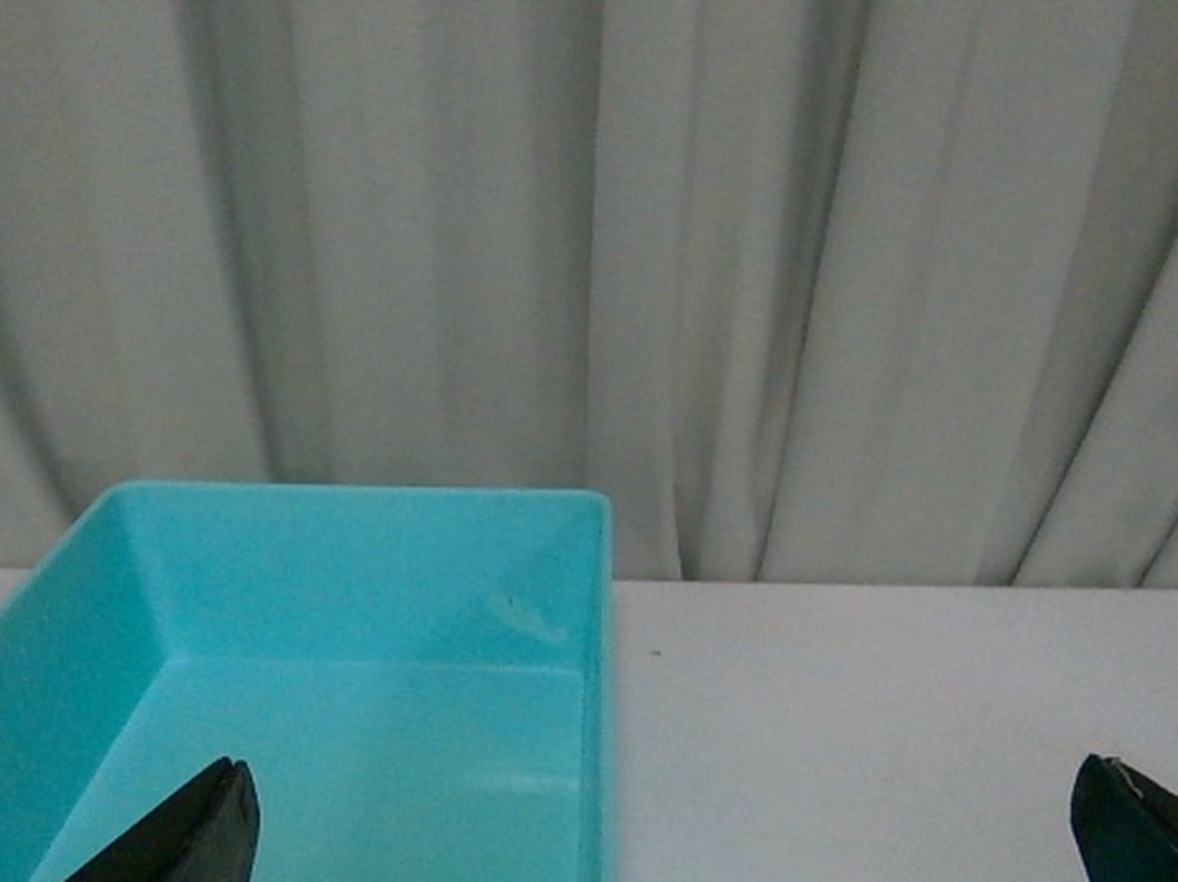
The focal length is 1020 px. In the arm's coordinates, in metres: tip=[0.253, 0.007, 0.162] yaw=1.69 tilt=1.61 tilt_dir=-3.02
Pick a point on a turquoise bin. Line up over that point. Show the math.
Turquoise bin: at (358, 766)
Spot straight below the gripper: below the image
Gap right in the image ≈ -0.091 m
Gap up in the image ≈ 0.275 m
Image right, in the arm's axes = (cos(yaw), sin(yaw)) = (cos(1.69), sin(1.69)) = (-0.119, 0.993)
Image up, in the arm's axes = (-sin(yaw), cos(yaw)) = (-0.993, -0.119)
Move = gap right × image right + gap up × image up = -0.091 × (-0.119, 0.993) + 0.275 × (-0.993, -0.119) = (-0.262, -0.123) m
Target = tip + move = (0.253, 0.007) + (-0.262, -0.123) = (-0.009, -0.116) m
Distance to move = √((-0.262)² + (-0.123)²) = 0.289 m
Lined up to begin with (within 0.02 m)? 0.289 ≥ 0.02, so no
